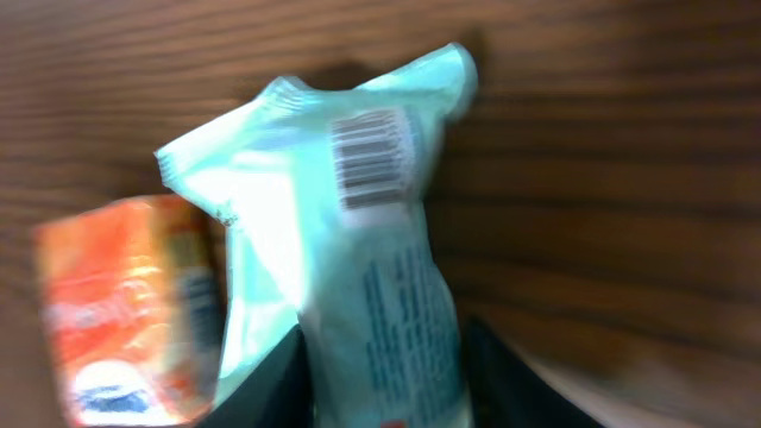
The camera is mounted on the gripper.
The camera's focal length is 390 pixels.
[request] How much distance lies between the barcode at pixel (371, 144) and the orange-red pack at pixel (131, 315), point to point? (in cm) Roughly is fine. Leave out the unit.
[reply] 9
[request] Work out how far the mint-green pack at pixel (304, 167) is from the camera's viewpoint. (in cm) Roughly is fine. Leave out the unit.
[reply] 8
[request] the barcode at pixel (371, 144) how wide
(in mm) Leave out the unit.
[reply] 14
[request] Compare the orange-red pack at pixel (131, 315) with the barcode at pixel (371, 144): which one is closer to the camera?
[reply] barcode
